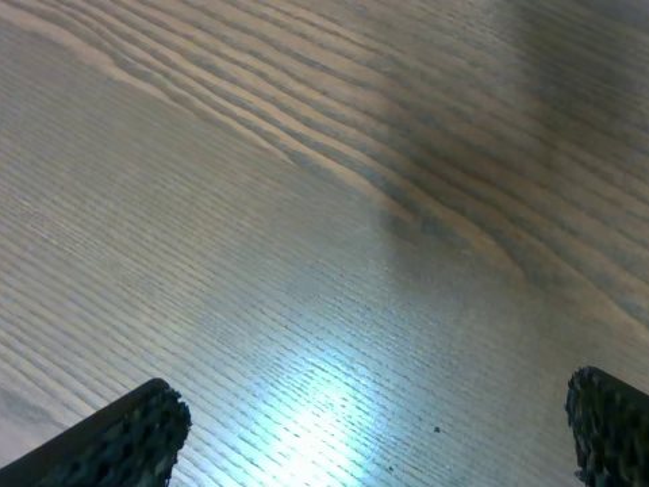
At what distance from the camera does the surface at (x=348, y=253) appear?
23.1 cm.
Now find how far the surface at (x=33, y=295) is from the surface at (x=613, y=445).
29.2 cm.
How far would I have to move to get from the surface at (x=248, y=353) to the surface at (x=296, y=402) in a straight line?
3.6 cm.
